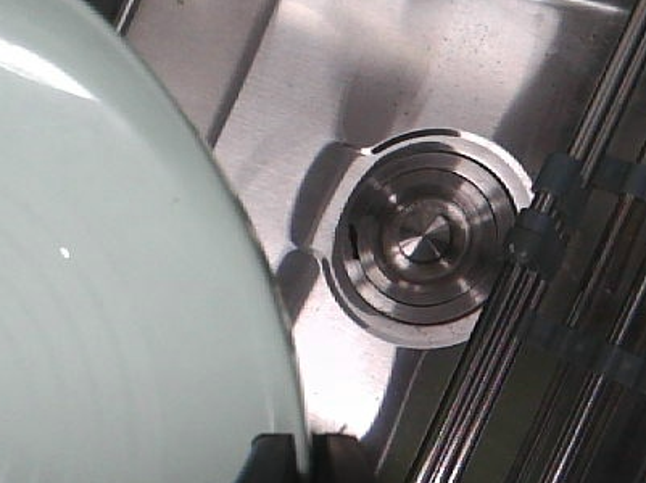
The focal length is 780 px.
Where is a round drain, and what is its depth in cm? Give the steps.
Location: (429, 213)
Opposite edges: (379, 333), (465, 135)
Size in the image = √((465 − 379)² + (333 − 135)²) = 216 px
True size ≈ 13.4 cm
Depth = focal length × true size ÷ size in the image = 780 × 13.4 ÷ 216 = 48.4 cm
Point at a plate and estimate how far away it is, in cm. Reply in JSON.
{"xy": [42, 351], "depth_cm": 14.0}
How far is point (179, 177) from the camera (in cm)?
12.6
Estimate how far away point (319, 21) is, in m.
0.54
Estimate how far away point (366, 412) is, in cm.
47.5
